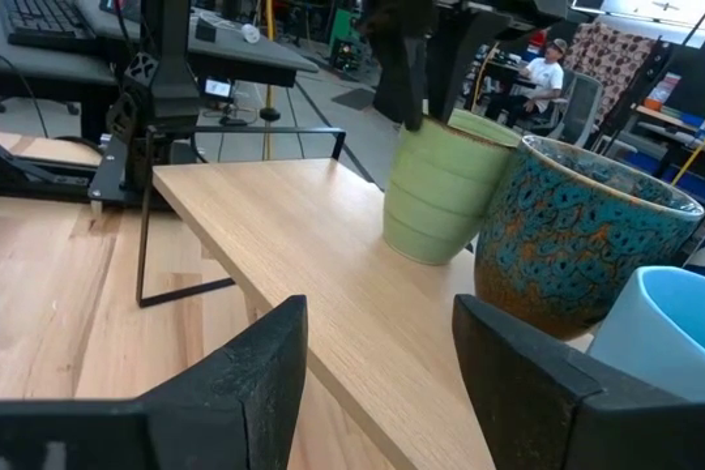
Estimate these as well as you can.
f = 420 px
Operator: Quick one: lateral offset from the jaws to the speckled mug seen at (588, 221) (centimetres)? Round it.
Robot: right: 11 cm
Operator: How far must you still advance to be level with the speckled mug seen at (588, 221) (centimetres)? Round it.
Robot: 10 cm
